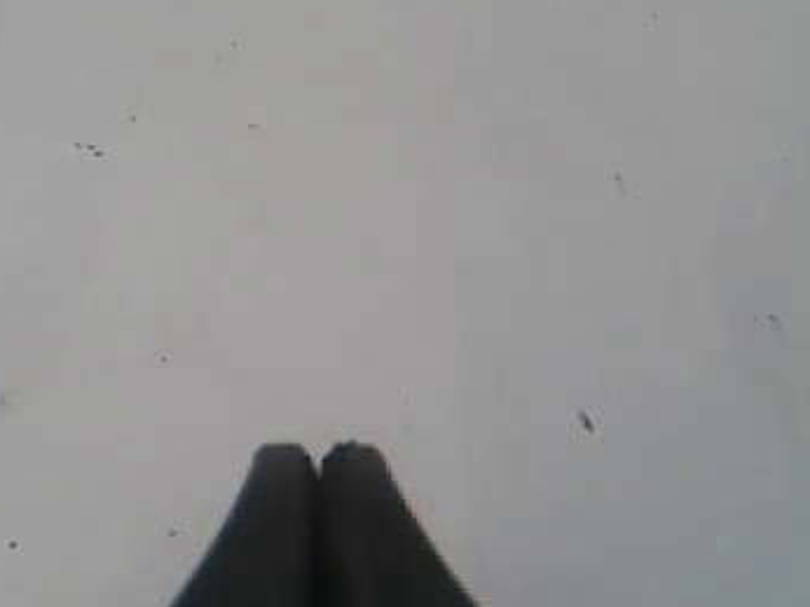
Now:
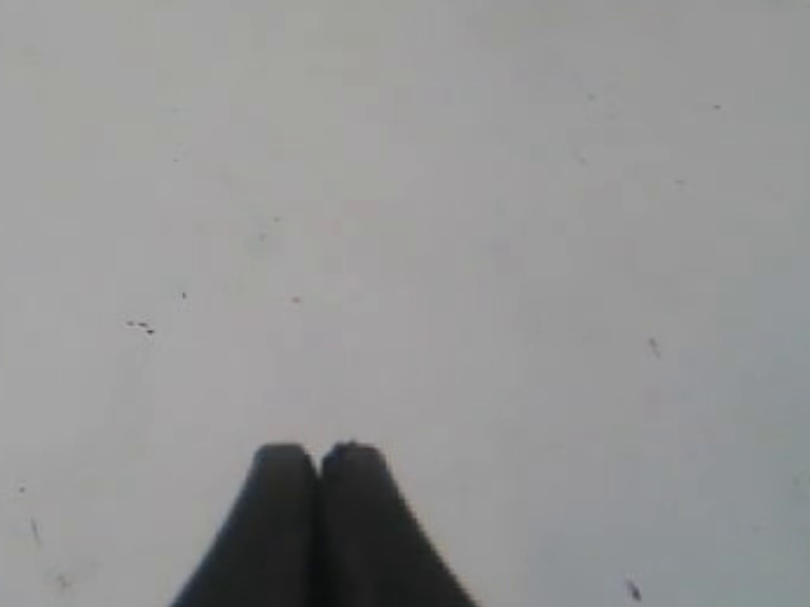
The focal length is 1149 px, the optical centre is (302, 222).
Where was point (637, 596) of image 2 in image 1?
[590, 426]
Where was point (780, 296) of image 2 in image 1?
[751, 136]
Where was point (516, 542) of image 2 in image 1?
[470, 372]
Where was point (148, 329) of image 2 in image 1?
[95, 151]
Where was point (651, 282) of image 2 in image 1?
[621, 119]
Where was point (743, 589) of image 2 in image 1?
[697, 422]
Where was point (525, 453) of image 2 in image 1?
[483, 286]
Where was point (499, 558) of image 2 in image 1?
[453, 388]
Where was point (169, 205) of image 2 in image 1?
[119, 24]
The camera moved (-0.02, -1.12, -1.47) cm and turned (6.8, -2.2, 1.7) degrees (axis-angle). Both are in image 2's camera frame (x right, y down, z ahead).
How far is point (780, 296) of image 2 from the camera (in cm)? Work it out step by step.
Same point in image 1: (751, 136)
Lens distortion: small
Without the rotation = (751, 136) rotated by (-6.8, 2.2, -1.7) degrees = (801, 258)
Shift in y = 258 - 296 = -38 px
Pixels from centre = 258 - 222 = 36 px
Depth = (focal length * move down - pixels from centre * move ahead) / shift = (1149 * (-1.12) - 36 * (-1.47)) / (-38) = (-1286.88 - (-52.92)) / (-38) = -1233.96 / (-38) = 32.5 cm
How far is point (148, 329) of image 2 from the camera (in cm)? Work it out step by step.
Same point in image 1: (95, 151)
Lens distortion: small
Without the rotation = (95, 151) rotated by (-6.8, 2.2, -1.7) degrees = (140, 293)
Shift in y = 293 - 329 = -36 px
Pixels from centre = 293 - 222 = 71 px
Depth = (focal length * move down - pixels from centre * move ahead) / shift = (1149 * (-1.12) - 71 * (-1.47)) / (-36) = (-1286.88 - (-104.37)) / (-36) = -1182.51 / (-36) = 32.8 cm
